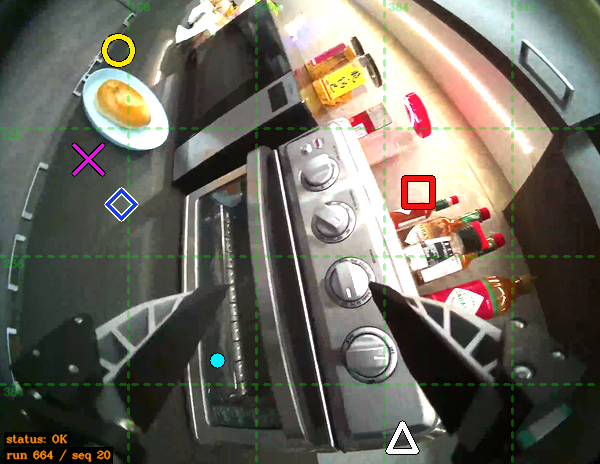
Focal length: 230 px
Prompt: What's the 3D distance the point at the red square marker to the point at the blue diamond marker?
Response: About 65.8 cm

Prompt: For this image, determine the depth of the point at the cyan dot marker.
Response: About 29.8 cm

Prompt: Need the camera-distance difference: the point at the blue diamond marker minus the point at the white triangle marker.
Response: About 15.8 cm

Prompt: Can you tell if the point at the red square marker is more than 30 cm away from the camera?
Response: Yes

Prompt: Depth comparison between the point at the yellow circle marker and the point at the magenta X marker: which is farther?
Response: The point at the yellow circle marker

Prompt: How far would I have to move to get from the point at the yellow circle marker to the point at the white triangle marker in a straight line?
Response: About 79.1 cm

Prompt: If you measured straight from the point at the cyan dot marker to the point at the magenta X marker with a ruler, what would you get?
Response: About 35.5 cm

